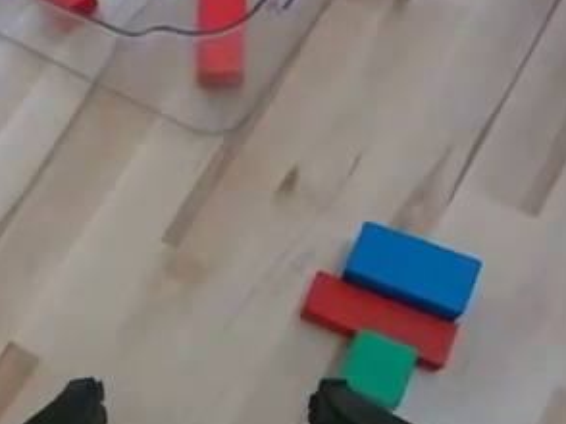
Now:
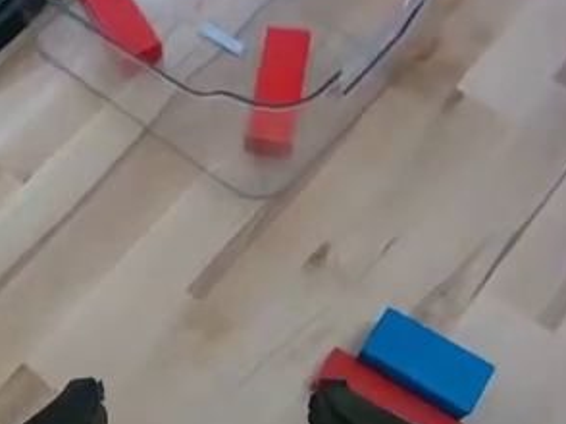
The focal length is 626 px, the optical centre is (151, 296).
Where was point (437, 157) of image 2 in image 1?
[395, 59]
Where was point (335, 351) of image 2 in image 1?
[319, 275]
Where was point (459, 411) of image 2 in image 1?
[451, 313]
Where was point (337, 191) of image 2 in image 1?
[298, 113]
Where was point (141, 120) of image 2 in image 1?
[87, 74]
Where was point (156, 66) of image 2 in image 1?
[93, 16]
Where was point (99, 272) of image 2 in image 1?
[70, 237]
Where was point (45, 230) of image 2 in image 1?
[9, 204]
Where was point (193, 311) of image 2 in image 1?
[171, 260]
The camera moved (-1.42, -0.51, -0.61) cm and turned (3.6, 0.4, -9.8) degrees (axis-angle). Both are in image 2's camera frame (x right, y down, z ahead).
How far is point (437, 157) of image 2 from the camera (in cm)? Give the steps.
Same point in image 1: (395, 59)
Lens distortion: small
With the camera's turn undone = (395, 59) rotated by (-3.6, -0.4, 9.8) degrees = (418, 147)
Disparity in x = 418 - 437 = -19 px
Pixels from centre = 418 - 151 = 267 px
Depth = (focal length × move right - pixels from centre × move ahead) / disparity = (626 × (-1.42) - 267 × (-0.61)) / (-19) = (-888.92 - (-162.87)) / (-19) = -726.05 / (-19) = 38.2 cm
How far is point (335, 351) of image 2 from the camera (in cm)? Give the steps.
Same point in image 1: (319, 275)
Lens distortion: small
With the camera's turn undone = (319, 275) rotated by (-3.6, -0.4, 9.8) degrees = (312, 343)
Disparity in x = 312 - 335 = -23 px
Pixels from centre = 312 - 151 = 161 px
Depth = (focal length × move right - pixels from centre × move ahead) / disparity = (626 × (-1.42) - 161 × (-0.61)) / (-23) = (-888.92 - (-98.21)) / (-23) = -790.71 / (-23) = 34.4 cm
